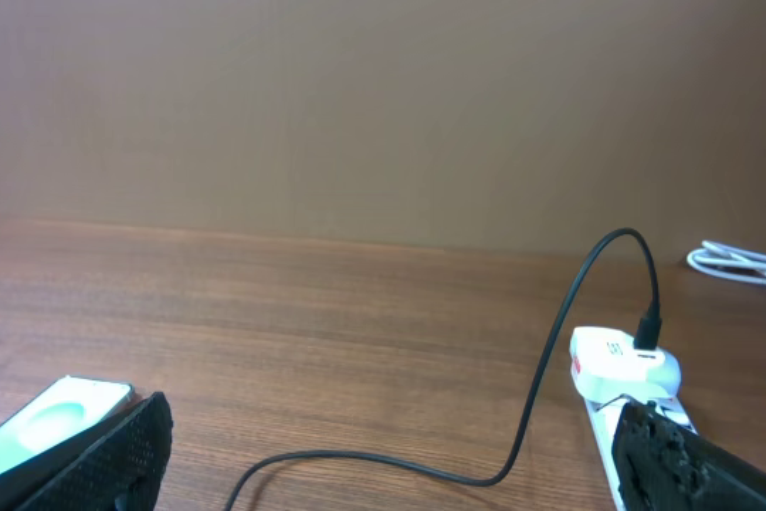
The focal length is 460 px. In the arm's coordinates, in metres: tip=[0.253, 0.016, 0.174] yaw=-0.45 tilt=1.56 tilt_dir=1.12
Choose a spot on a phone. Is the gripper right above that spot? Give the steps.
Phone: pixel (78, 399)
Going straight down, the gripper lands: below the picture
Offset right in the picture ≈ -0.238 m
Offset up in the picture ≈ 0.195 m
Picture right, in the arm's axes = (cos(yaw), sin(yaw)) = (cos(-0.45), sin(-0.45)) = (0.900, -0.435)
Picture up, in the arm's axes = (-sin(yaw), cos(yaw)) = (0.435, 0.900)
Move = offset right × picture right + offset up × picture up = -0.238 × (0.900, -0.435) + 0.195 × (0.435, 0.900) = (-0.129, 0.279) m
New position = tip + move = (0.253, 0.016) + (-0.129, 0.279) = (0.124, 0.295) m
Length of the move = √((-0.129)² + 0.279²) = 0.307 m
Lined up (within 0.02 m)? 0.307 ≥ 0.02, so no
